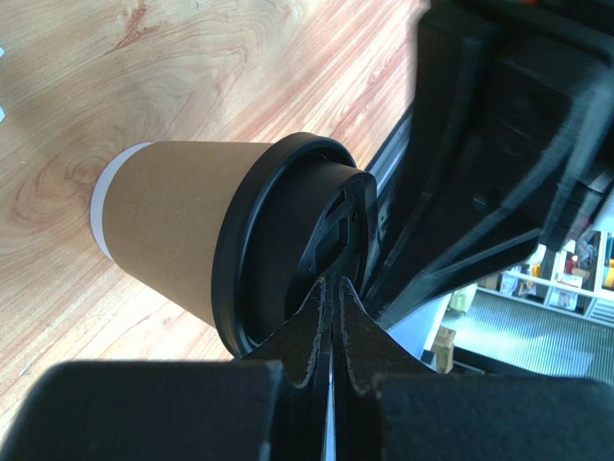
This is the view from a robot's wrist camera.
Looking at this photo, what's the depth of the round black plastic lid at <289, 241>? Answer: About 0.13 m.
Depth estimate for the small tan paper cup at <171, 222>, please. Answer: About 0.15 m.
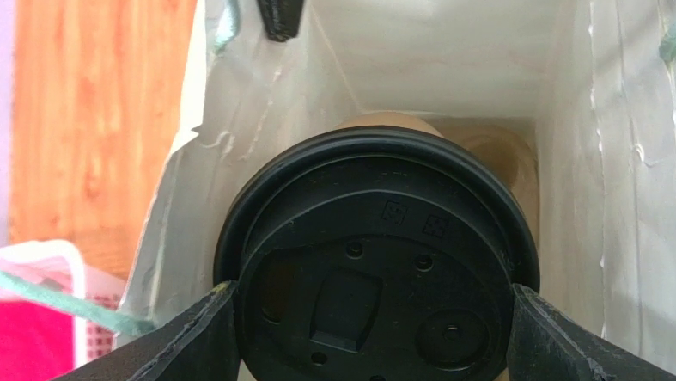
Looking at this photo, what's the depth of the takeout coffee at <378, 278>? Answer: About 0.14 m.
Depth estimate for pixel <313, 253>, please. Answer: About 0.13 m.
